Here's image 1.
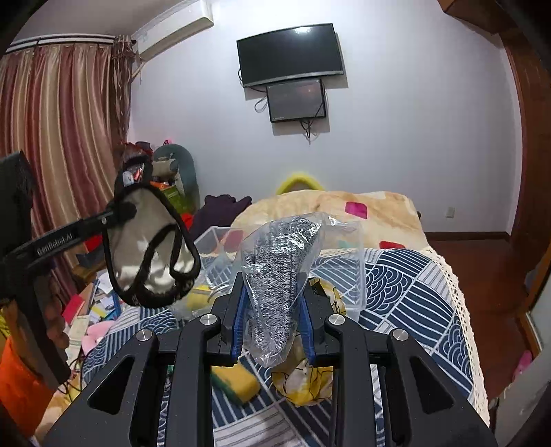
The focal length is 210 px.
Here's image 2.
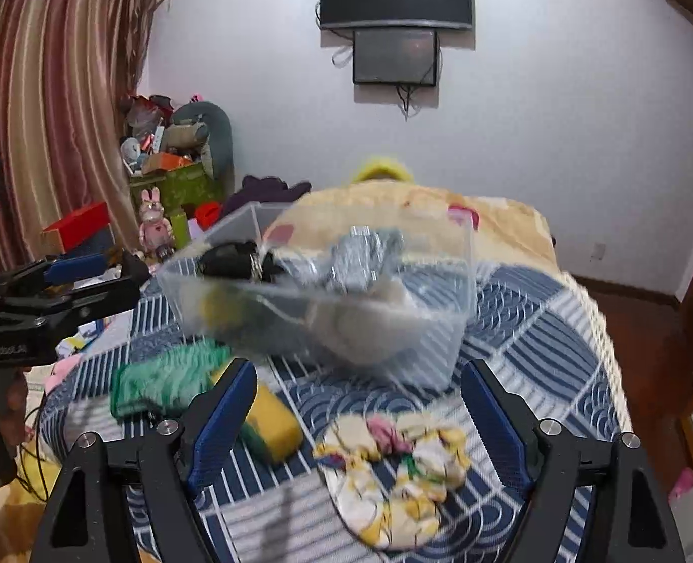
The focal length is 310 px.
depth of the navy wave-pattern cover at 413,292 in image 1 I'd estimate 20.9cm.
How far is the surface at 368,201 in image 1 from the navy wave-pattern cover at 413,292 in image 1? My estimate is 61.1cm.
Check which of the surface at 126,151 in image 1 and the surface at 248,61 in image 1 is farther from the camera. the surface at 126,151 in image 1
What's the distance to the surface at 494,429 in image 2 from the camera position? It's 7.7cm away.
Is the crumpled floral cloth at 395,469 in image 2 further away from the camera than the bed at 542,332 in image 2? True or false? false
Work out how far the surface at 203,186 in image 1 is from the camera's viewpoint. Roughly 182.5cm.
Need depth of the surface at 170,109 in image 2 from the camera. The depth is 151.7cm.
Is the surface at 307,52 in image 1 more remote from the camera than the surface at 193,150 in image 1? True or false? false
